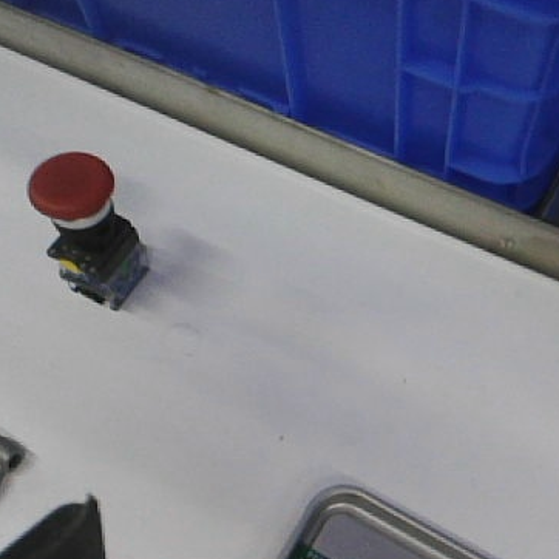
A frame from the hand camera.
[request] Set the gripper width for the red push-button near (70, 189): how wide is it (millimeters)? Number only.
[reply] 38
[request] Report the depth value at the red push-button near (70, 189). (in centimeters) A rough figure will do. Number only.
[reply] 34
